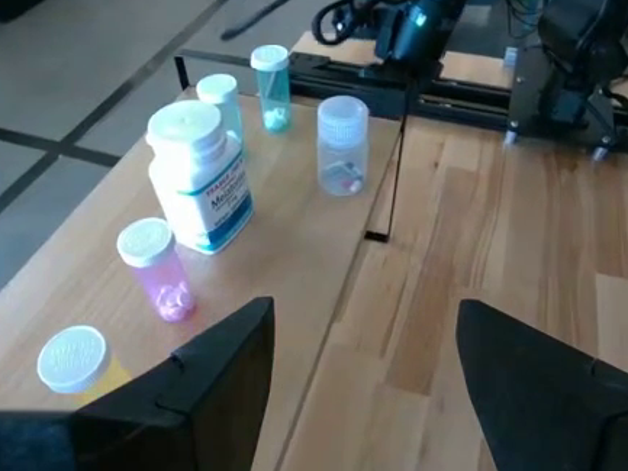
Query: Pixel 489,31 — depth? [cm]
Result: Looks like 230.1 cm.
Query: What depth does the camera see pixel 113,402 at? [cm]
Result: Its depth is about 6.1 cm.
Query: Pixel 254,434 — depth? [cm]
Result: Close to 8.8 cm.
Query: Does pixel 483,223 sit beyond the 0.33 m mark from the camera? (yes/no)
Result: Yes.
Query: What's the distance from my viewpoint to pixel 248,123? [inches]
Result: Depth: 14.9 in.
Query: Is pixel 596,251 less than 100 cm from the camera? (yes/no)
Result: Yes.
